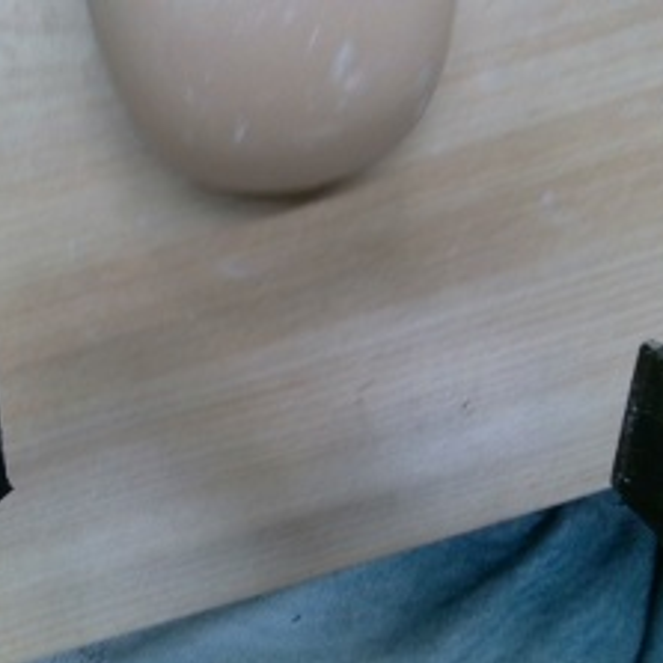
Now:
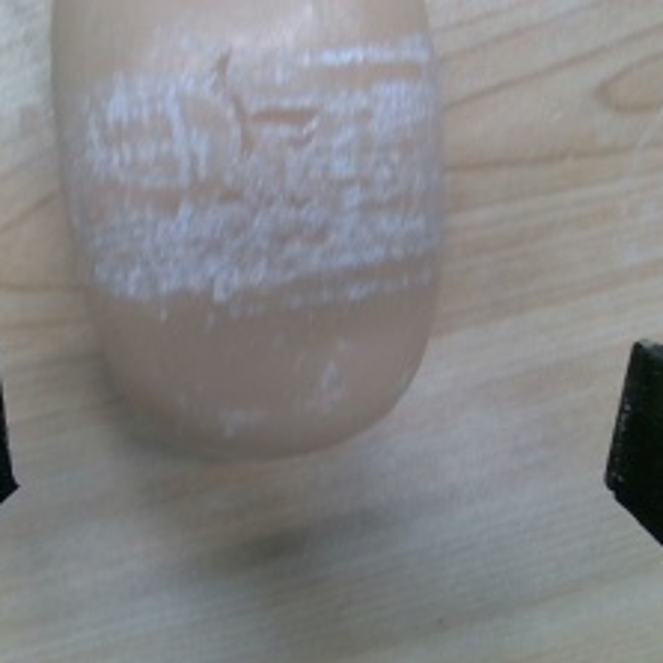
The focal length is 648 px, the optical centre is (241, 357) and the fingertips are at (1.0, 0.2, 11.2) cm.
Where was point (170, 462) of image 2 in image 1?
[185, 224]
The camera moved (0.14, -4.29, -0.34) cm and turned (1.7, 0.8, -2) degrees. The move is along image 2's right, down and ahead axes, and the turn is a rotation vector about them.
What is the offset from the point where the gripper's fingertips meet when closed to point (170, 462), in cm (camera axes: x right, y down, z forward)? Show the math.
In image 1: (185, 224)
Lens distortion: small
With the camera's turn undone = (185, 224) rotated by (-1.7, -0.8, 2) degrees = (181, 242)
Disparity in y = 242 - 462 = -220 px
Pixels from centre = 242 - 357 = -115 px
Depth = (focal length * move down - pixels from centre * move ahead) / disparity = (648 * (-4.29) - (-115) * (-0.34)) / (-220) = (-2779.92 - 39.1) / (-220) = -2819.02 / (-220) = 12.8 cm
Right of the camera = (x - centre x) * depth / focal length = (170 - 241) * 12.8 / 648 = -1.4 cm
Down from the camera = (y - centre y) * depth / focal length = (462 - 357) * 12.8 / 648 = 2.1 cm
From the fingertips = (right, down, depth) - fingertips = (-1.4, 2.1, 12.8) - (1.0, 0.2, 11.2) = (-2.4, 1.9, 1.6) cm
If I closed now, would that point be between the fingertips? no
